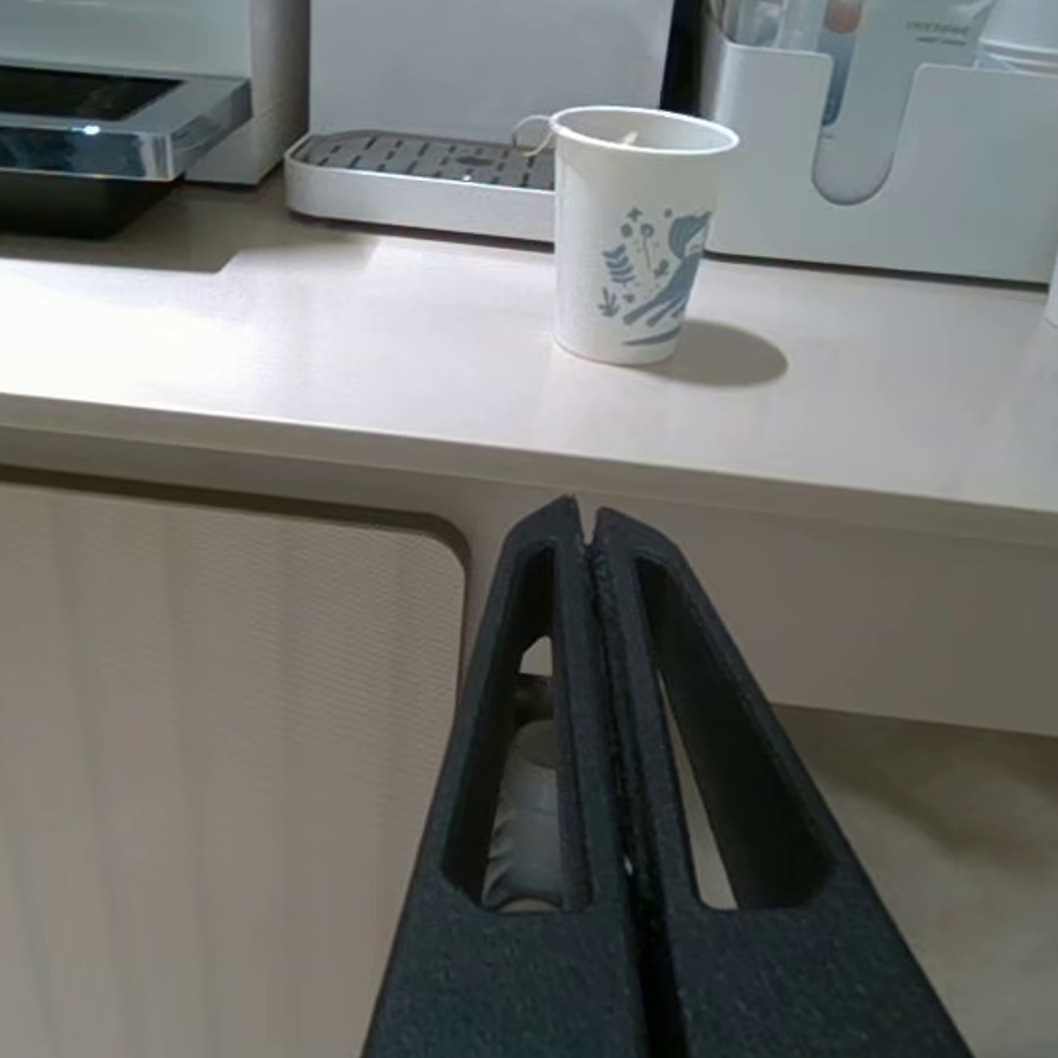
<question>Quick one: is the squat white ceramic cup at <642, 157> under 0.98 in wide?</question>
<answer>No</answer>
<question>How big is the squat white ceramic cup at <642, 157> along its longest side?</question>
<answer>4.3 in</answer>
